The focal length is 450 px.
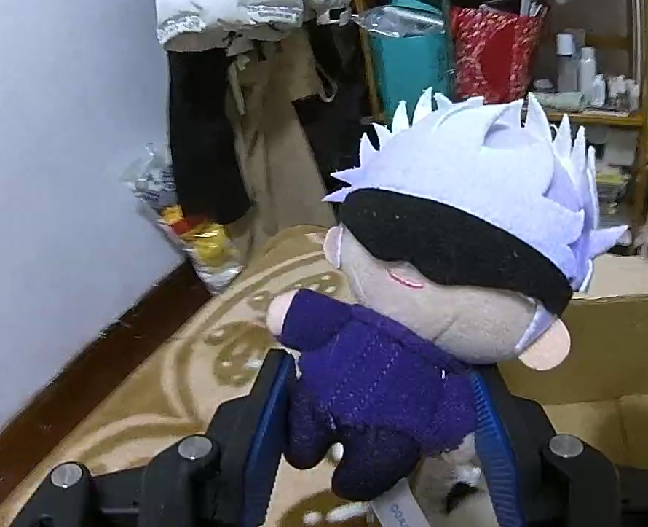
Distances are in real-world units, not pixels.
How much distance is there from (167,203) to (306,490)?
99.1 cm

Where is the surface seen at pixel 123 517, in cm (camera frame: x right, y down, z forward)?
(-3.8, 4.7, 6.8)

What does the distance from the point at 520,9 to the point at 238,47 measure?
65.1 cm

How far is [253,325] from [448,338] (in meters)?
0.424

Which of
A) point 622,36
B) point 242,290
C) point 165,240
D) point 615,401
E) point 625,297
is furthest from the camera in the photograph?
point 165,240

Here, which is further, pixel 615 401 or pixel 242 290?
pixel 242 290

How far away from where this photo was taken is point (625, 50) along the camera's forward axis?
2.928 feet

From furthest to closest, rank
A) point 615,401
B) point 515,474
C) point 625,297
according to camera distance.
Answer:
point 615,401 → point 625,297 → point 515,474

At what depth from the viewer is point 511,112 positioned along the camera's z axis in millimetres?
105

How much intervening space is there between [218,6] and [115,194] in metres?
0.631

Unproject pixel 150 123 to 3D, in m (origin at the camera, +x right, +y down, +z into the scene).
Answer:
(-0.509, -0.393, 1.185)

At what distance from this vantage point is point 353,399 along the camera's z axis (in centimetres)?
10.1

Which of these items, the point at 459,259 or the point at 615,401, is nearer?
the point at 459,259

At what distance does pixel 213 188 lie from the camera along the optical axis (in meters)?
1.107

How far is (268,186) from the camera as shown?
1202mm

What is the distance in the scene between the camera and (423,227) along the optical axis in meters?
0.099

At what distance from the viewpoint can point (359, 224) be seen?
0.359 ft

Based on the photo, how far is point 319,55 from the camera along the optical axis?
44.83 inches

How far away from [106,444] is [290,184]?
2.960 feet

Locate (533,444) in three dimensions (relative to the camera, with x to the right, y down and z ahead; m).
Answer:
(0.041, 0.037, 0.078)

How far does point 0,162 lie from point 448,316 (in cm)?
113.5

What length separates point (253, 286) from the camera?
58.5cm

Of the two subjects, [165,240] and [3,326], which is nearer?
[3,326]
